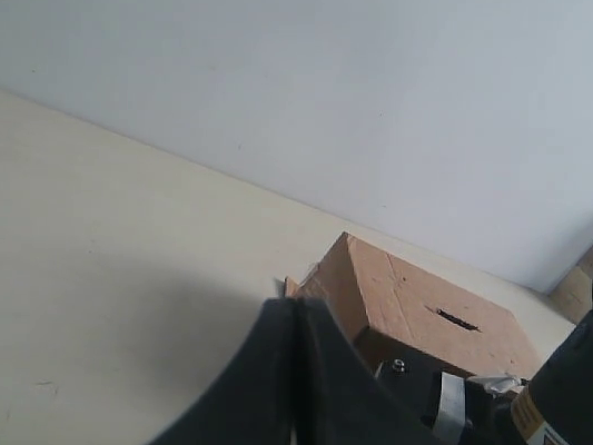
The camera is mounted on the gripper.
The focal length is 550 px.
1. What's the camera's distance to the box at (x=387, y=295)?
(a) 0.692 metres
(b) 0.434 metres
(b) 0.434 metres
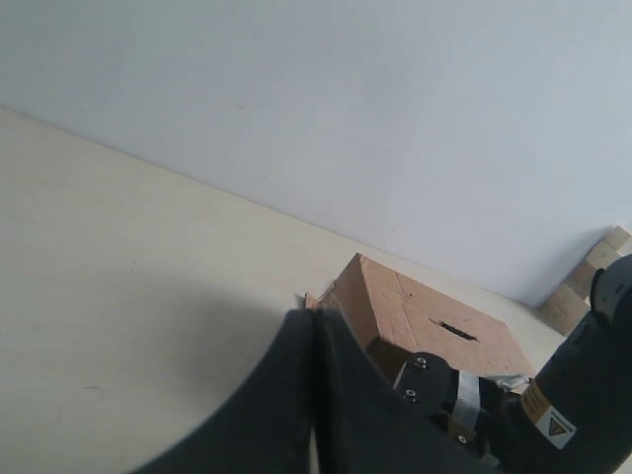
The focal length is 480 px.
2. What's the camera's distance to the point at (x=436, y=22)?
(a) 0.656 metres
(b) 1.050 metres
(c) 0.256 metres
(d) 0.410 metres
(a) 0.656 metres
